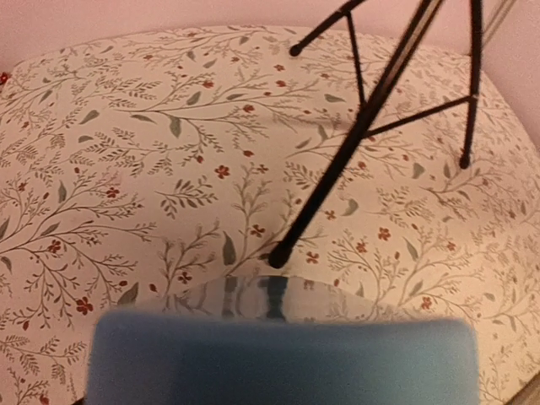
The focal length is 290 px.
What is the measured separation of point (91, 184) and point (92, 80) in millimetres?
196

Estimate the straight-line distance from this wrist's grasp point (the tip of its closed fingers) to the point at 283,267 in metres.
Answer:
0.187

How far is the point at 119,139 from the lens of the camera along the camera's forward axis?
0.321m

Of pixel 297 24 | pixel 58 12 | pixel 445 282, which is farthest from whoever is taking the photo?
pixel 297 24

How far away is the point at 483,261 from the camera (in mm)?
313

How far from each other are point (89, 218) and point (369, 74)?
1.557 ft

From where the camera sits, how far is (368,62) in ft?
1.538

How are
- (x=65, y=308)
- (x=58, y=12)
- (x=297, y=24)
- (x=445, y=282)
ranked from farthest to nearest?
1. (x=297, y=24)
2. (x=58, y=12)
3. (x=445, y=282)
4. (x=65, y=308)

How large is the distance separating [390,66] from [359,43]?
15.64 inches

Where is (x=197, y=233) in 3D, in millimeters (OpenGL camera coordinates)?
(-71, -35, -283)

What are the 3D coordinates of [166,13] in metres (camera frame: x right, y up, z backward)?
(-0.180, 0.330, -0.419)

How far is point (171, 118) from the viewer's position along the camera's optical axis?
34.6 cm

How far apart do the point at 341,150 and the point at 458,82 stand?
524 millimetres

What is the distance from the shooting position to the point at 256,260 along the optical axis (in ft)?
0.917

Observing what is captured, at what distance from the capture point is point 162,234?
27.7 cm

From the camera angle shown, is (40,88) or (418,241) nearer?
(418,241)

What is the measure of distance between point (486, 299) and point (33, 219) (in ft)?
1.875

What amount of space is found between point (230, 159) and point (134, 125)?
137 millimetres

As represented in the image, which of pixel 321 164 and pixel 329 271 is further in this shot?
pixel 321 164

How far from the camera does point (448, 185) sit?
36.1cm

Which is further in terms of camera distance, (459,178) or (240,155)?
(459,178)

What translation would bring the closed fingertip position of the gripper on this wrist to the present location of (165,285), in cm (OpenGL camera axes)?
(-9.7, -3.1, -16.1)

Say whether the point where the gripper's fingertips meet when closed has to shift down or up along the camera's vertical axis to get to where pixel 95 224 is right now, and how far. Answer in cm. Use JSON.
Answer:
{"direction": "up", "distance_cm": 2.5}

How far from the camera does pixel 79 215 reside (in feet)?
0.890

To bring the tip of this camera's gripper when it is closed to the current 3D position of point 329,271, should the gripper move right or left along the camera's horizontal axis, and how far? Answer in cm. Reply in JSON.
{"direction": "right", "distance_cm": 6.3}

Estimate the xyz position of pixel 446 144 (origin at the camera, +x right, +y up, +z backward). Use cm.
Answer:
(29.1, 8.8, -40.1)

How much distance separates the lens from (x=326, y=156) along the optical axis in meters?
0.350
